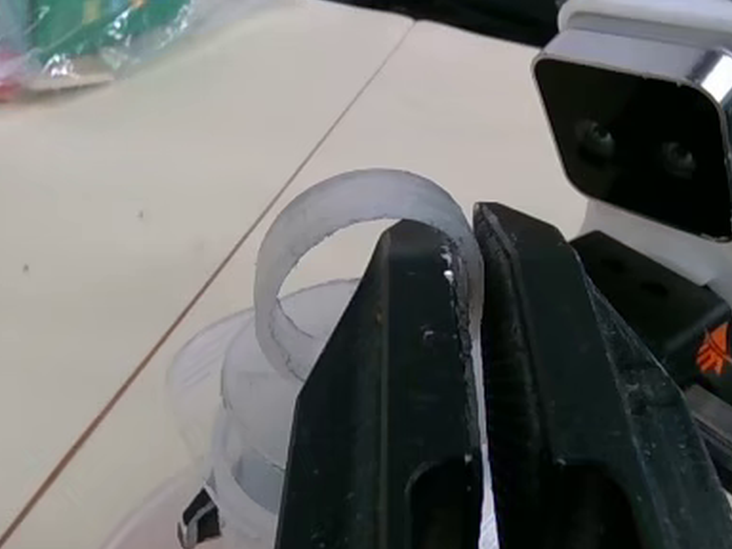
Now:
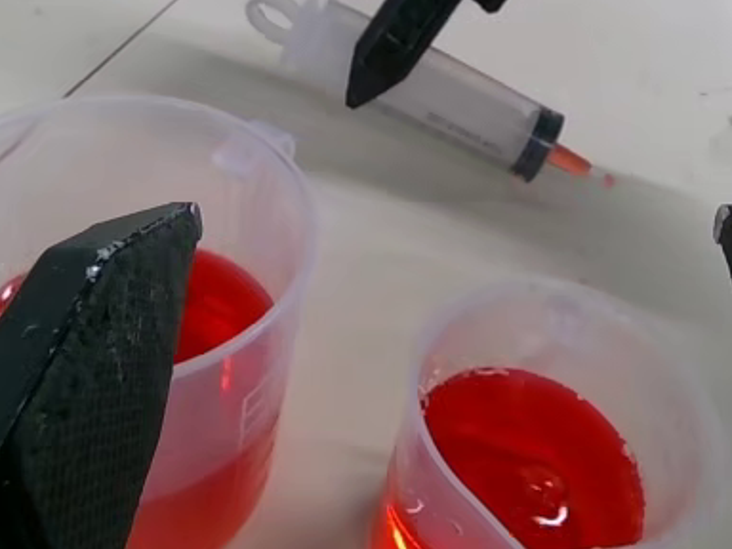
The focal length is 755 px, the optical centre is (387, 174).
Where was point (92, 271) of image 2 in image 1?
on the gripper
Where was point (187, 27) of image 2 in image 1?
hidden
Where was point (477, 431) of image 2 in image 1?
out of view
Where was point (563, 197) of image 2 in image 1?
out of view
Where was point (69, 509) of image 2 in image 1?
on the gripper
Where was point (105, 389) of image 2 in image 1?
on the gripper
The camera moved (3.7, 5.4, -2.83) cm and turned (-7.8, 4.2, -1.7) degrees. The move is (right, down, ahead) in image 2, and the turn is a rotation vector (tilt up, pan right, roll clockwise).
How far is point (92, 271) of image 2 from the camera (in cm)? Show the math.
Same point in image 1: it moves with the camera, so can't triangulate
Depth by eye: about 7.1 cm
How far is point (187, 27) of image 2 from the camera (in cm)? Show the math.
Same point in image 1: hidden, so can't triangulate
Depth by eye: about 42.5 cm
